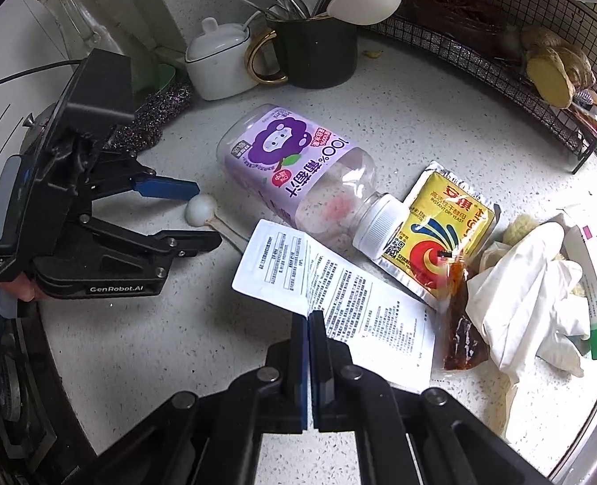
So how far away from us is the brown sauce sachet at x=459, y=333 in this picture? Answer in mm. -> 141 millimeters
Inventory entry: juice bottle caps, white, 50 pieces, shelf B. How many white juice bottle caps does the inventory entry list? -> The entry lists 50 pieces.
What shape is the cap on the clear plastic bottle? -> The cap is a short, round cylinder.
Under 100 millimeters from the camera, the yellow yeast packet at x=441, y=222? -> Nope
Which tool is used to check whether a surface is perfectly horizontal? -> A spirit level
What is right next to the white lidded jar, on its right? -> A dark green mug
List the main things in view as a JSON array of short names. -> ["plastic bottle", "printed paper", "yellow packet", "brown sachet", "crumpled white material", "dark green mug", "white lidded jar", "steel wool scourer", "wire rack", "black grippers", "counter"]
